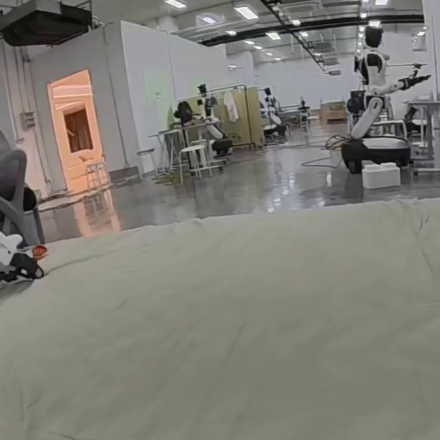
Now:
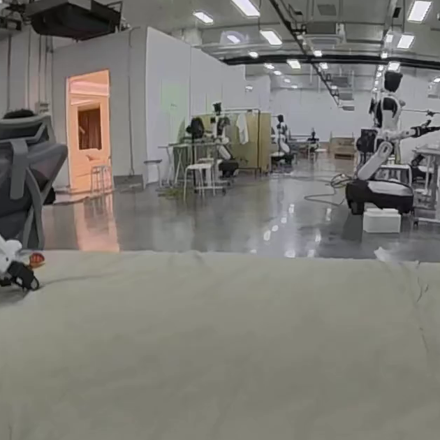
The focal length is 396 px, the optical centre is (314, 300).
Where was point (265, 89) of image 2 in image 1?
[248, 65]
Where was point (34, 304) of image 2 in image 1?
[40, 290]
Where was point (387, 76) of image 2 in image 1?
[368, 33]
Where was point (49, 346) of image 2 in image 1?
[57, 321]
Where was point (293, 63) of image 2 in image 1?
[273, 36]
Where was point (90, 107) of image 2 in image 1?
[75, 109]
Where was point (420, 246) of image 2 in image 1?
[423, 196]
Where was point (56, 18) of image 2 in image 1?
[28, 27]
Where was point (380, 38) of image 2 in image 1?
out of view
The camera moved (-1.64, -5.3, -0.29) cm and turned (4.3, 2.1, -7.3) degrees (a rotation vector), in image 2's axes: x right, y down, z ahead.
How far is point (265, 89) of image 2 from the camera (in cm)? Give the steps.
Match in image 1: (248, 65)
Lens distortion: too large to triangulate
Depth ≈ 648.2 cm
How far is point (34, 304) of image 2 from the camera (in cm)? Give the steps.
Match in image 1: (40, 290)
Lens distortion: too large to triangulate
Depth ≈ 69.2 cm
